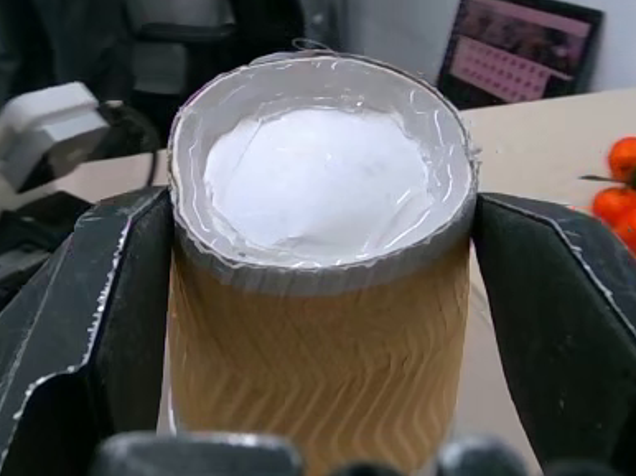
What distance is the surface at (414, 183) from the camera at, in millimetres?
The surface at (414, 183) sits about 105 mm away.
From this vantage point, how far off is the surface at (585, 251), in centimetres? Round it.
That's 8 cm.
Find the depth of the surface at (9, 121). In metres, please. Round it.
Its depth is about 0.28 m.
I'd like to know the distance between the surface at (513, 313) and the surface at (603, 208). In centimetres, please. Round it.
About 48 cm apart.
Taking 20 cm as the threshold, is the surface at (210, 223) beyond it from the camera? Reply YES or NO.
NO
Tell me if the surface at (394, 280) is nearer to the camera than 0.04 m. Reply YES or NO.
NO
